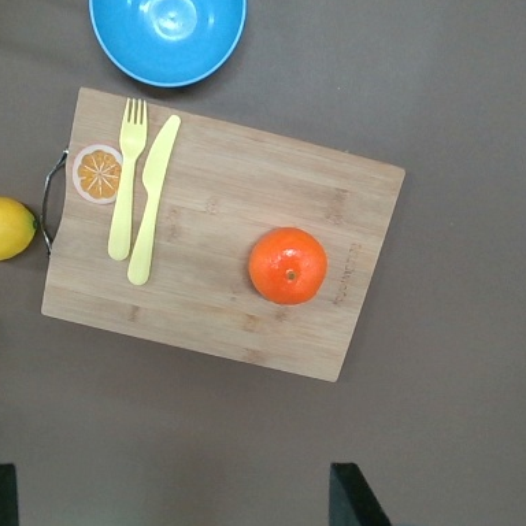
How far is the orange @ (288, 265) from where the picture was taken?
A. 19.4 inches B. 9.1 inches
A
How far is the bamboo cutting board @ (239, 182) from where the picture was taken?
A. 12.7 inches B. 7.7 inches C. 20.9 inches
C
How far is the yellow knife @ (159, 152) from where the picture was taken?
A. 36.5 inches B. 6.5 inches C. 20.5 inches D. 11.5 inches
C
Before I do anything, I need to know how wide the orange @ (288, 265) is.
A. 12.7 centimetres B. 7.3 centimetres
B
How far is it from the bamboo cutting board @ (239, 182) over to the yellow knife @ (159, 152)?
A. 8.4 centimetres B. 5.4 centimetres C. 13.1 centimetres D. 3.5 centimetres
A
